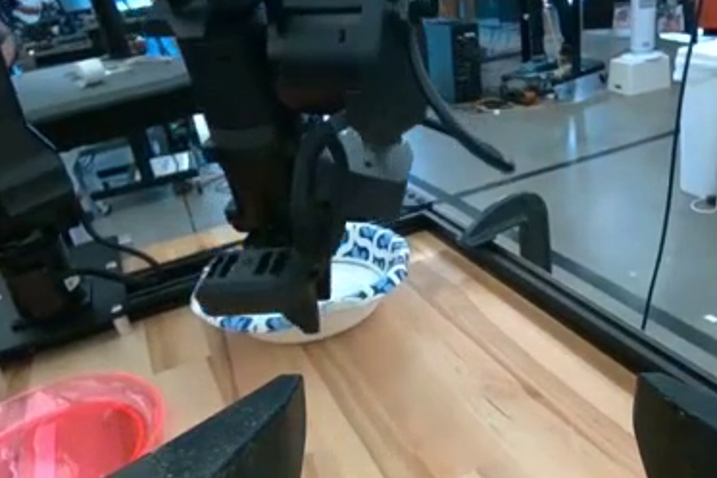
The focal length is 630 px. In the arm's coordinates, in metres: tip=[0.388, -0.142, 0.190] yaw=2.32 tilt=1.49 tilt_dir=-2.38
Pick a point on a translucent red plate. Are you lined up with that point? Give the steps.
Translucent red plate: pixel (74, 429)
Where the gripper would land if it went straight down: below the picture
Error right in the picture: about -0.275 m
Error up in the picture: about 0.260 m
Picture right, in the arm's axes = (cos(yaw), sin(yaw)) = (cos(2.32), sin(2.32)) = (-0.681, 0.732)
Picture up, in the arm's axes = (-sin(yaw), cos(yaw)) = (-0.732, -0.681)
Move = error right * picture right + error up * picture up = -0.275 * (-0.681, 0.732) + 0.260 * (-0.732, -0.681) = (-0.003, -0.378) m
New position = tip + move = (0.388, -0.142) + (-0.003, -0.378) = (0.385, -0.520) m
Distance to move = sqrt((-0.003)^2 + (-0.378)^2) = 0.378 m
Lined up (within 0.02 m)? 0.378 >= 0.02, so no
